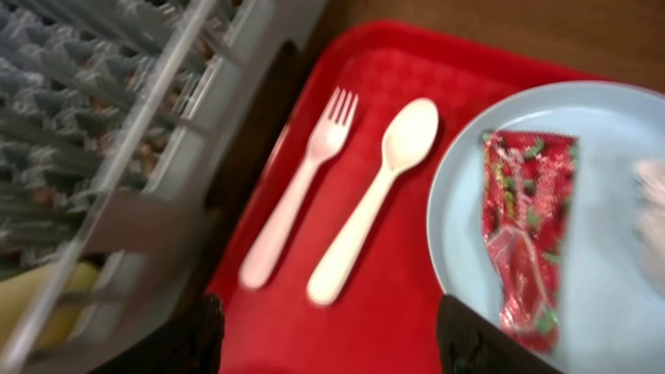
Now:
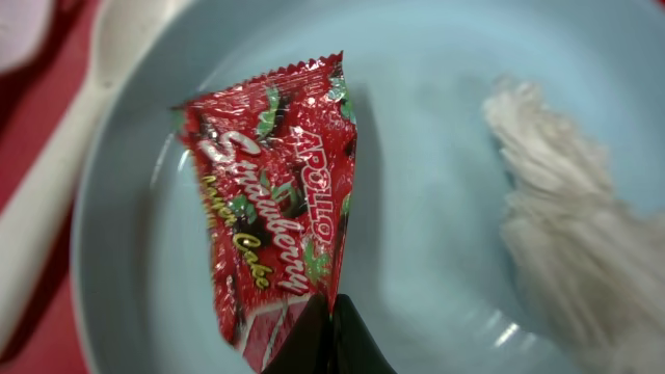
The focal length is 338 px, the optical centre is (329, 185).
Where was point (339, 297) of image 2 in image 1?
on the gripper
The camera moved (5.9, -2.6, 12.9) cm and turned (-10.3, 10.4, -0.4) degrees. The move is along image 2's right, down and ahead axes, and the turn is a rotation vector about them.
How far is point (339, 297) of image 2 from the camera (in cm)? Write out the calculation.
Match in image 1: it moves with the camera, so can't triangulate
Estimated depth ≈ 8.8 cm
